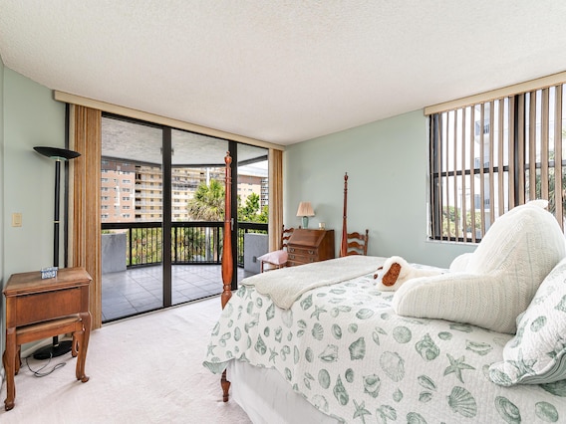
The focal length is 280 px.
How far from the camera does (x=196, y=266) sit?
5758 millimetres

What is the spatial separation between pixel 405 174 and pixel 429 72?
1273 millimetres

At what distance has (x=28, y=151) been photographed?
8.53 feet

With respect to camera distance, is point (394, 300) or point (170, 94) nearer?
point (394, 300)

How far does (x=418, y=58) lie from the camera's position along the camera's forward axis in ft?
6.95

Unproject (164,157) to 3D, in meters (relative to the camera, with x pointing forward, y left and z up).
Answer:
(3.56, 1.48, 0.69)

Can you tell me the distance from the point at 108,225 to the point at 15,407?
10.6 ft

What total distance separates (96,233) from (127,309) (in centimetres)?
110

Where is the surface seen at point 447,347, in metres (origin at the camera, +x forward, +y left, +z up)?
(0.91, -0.56, -0.46)

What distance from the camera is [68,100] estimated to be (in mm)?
2834

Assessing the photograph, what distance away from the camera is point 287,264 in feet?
13.8

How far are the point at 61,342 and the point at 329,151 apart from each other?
3.85 metres

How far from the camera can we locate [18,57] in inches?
87.9

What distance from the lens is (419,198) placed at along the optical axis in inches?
127

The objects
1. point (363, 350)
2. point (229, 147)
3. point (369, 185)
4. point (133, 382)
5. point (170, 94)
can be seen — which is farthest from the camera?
point (229, 147)

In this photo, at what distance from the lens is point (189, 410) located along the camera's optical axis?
1754mm

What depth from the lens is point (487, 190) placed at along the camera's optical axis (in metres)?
2.78

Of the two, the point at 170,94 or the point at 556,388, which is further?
the point at 170,94

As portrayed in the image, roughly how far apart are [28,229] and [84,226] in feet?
1.42

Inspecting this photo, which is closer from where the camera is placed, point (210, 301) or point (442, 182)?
point (442, 182)

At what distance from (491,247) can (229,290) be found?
1624 millimetres

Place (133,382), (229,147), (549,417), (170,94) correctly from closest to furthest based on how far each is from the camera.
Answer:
(549,417) → (133,382) → (170,94) → (229,147)

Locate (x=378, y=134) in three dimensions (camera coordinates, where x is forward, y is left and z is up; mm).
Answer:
(3596, -1265, 1021)
